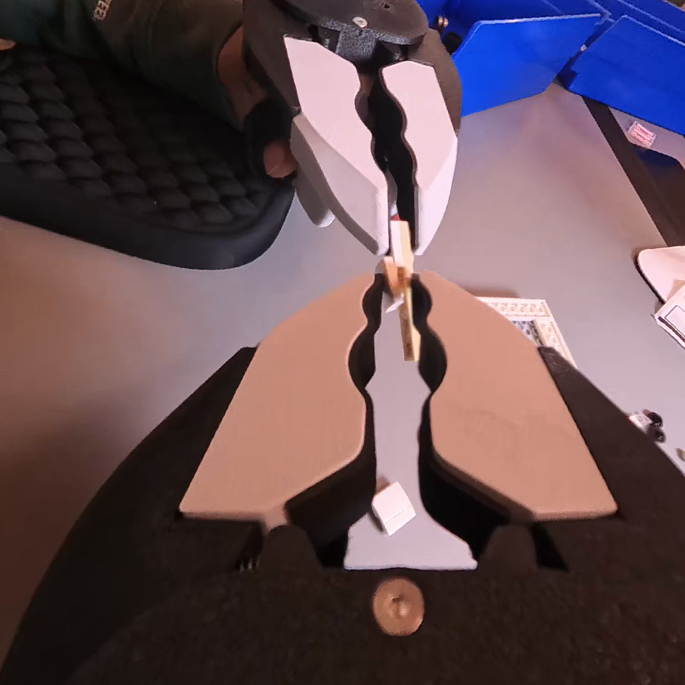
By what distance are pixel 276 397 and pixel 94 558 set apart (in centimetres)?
3.4

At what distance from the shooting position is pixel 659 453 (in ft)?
0.220

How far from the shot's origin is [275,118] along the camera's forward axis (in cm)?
17.0

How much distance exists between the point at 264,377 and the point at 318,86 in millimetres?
118

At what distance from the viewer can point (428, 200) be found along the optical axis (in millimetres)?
145

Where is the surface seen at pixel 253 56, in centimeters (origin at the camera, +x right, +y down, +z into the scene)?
(-3.1, -10.4, 15.3)

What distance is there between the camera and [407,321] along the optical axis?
0.453 ft

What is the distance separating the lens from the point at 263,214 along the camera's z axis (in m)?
0.251

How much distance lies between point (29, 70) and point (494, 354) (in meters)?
0.306

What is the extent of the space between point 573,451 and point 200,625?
0.058 meters

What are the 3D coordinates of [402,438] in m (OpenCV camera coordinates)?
(0.033, 0.048, 0.222)

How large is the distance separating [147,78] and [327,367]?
0.932 feet

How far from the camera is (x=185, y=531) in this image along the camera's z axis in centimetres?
6.7

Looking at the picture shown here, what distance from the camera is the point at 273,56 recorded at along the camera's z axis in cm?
15.3

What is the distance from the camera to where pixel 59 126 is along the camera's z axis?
240mm

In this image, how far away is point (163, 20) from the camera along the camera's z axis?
0.249m

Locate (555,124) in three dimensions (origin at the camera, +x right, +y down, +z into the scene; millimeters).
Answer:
(256, -260, 462)
